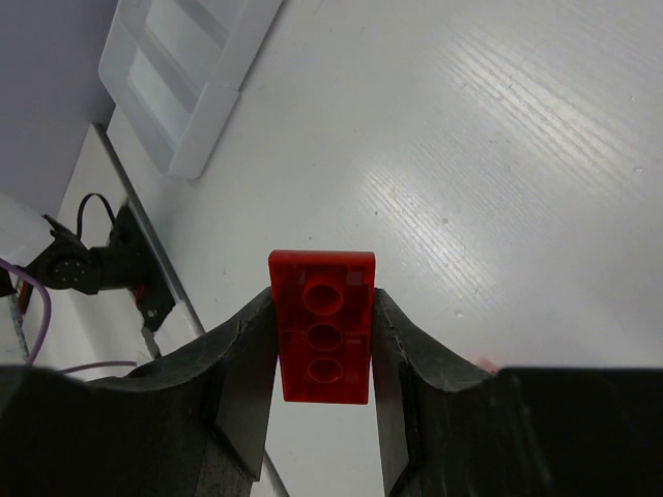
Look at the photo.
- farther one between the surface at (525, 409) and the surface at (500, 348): the surface at (500, 348)
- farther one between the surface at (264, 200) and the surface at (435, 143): the surface at (264, 200)
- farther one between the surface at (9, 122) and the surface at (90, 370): the surface at (90, 370)
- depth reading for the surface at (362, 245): 36.1 cm
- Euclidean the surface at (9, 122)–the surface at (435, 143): 69.2 cm
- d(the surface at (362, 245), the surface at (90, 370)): 65.9 cm
